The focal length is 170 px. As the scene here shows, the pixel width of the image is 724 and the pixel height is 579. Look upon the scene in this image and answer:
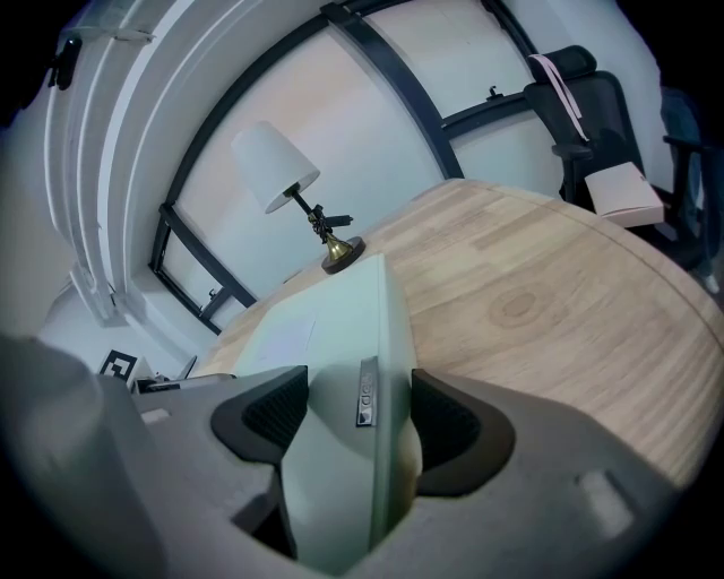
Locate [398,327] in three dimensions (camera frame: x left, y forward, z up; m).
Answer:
(-0.026, 0.112, -0.027)

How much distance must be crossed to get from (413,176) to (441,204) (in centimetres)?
52.7

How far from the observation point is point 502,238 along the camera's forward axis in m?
0.166

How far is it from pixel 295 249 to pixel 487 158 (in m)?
1.165

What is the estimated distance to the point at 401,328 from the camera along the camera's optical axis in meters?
0.114

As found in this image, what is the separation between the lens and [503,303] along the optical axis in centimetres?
11.9

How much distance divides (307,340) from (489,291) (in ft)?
0.539

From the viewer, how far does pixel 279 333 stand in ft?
0.490

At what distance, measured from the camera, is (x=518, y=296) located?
113mm

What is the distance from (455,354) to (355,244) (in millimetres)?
327

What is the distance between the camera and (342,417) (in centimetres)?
7.5

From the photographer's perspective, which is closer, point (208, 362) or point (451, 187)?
point (451, 187)

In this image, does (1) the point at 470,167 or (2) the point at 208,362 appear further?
(1) the point at 470,167

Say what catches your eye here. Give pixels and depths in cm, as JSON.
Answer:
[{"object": "folder", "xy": [350, 373], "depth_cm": 9.4}]

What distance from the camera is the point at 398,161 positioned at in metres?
0.692

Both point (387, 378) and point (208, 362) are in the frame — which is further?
point (208, 362)

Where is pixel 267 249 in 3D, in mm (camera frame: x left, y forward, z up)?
(598, 1015, 247)

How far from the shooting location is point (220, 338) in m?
0.734
